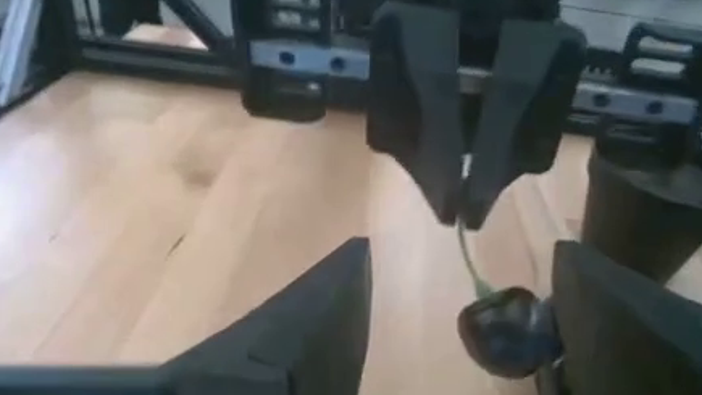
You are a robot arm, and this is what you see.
- range to the surface at (133, 184): 48 cm
- farthest of the surface at (575, 253) and the surface at (473, 68): the surface at (473, 68)
- est. distance the surface at (2, 350) to the surface at (575, 253): 36 cm
